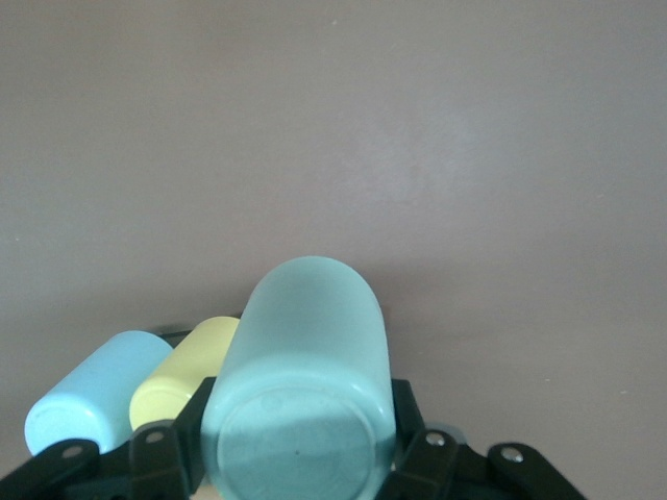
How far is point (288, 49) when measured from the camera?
1.223 ft

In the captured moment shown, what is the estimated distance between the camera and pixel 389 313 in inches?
15.17

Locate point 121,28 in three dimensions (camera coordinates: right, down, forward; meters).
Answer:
(-0.207, -0.215, 0.385)

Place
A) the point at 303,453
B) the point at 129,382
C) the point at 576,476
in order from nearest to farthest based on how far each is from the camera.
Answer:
the point at 303,453, the point at 129,382, the point at 576,476

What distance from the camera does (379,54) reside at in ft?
1.20

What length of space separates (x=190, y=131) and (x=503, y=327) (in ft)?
1.16

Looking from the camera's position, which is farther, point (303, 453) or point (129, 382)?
point (129, 382)

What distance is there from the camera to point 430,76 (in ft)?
1.19

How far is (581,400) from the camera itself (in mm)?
376

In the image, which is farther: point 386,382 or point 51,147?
point 51,147

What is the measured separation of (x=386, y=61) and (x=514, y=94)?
0.390 feet

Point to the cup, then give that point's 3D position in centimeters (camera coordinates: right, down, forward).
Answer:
(303,353), at (-0.9, 2.9, 11.6)

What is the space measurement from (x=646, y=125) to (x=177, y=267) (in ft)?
1.48

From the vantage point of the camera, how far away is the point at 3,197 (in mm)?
409

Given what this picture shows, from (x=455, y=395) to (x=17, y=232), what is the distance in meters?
0.47

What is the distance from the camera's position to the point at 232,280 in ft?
1.30

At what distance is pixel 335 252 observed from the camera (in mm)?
385

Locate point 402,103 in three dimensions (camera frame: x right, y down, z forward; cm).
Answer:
(6.1, -13.5, 36.8)
